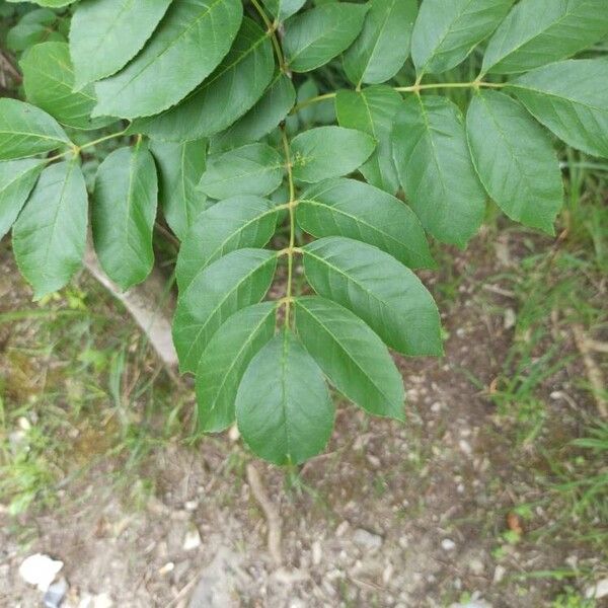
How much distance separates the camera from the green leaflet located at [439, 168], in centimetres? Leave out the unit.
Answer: 43.4
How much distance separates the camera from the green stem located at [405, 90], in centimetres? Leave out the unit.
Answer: 45.4
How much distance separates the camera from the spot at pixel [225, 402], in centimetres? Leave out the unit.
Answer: 42.1
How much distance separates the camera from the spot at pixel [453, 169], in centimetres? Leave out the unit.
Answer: 43.5
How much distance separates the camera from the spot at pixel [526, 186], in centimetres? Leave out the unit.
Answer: 42.9
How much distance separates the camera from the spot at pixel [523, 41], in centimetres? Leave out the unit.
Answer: 43.1
